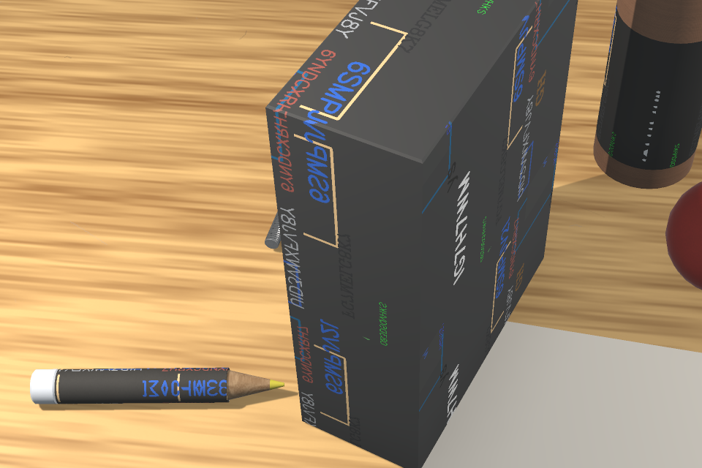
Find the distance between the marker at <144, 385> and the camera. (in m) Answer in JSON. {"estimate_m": 0.563}
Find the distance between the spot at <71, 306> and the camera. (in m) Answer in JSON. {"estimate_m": 0.616}
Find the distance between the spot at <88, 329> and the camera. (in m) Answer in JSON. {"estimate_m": 0.606}
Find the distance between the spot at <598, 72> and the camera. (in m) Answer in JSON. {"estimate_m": 0.725}
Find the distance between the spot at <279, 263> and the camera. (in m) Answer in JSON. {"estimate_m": 0.631}
